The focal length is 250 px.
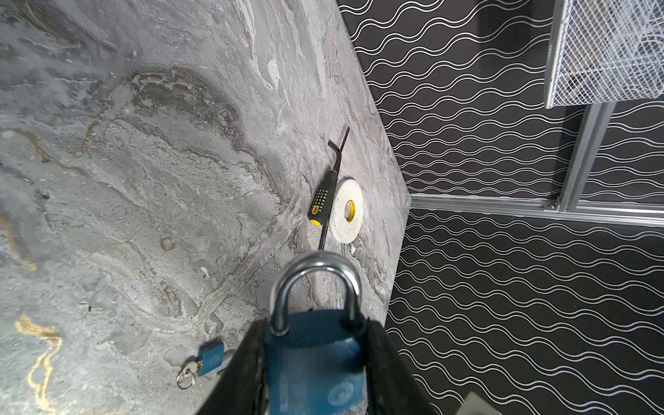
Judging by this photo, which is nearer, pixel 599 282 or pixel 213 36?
pixel 213 36

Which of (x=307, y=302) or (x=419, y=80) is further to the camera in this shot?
(x=419, y=80)

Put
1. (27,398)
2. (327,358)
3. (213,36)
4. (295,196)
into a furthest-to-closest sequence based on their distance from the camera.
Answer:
(295,196), (213,36), (27,398), (327,358)

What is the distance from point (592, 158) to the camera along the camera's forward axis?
0.538 metres

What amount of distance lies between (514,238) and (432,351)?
1.219ft

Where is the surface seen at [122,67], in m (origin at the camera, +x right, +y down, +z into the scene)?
(-0.171, -0.106, 0.185)

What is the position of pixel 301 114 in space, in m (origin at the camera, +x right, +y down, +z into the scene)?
(-0.048, -0.134, 0.371)

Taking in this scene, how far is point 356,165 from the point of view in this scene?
529 millimetres

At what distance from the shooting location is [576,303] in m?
0.607

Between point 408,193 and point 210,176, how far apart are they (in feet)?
2.357

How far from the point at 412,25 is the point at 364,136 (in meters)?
0.216

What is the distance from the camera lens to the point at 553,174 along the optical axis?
0.654m

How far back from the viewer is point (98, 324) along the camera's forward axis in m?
0.191

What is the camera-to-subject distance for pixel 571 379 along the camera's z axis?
1.813 feet

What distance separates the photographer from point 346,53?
18.39 inches

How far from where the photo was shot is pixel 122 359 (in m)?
0.208

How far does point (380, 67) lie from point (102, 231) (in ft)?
1.856

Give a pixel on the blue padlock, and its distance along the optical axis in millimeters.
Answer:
[315,368], 80 millimeters
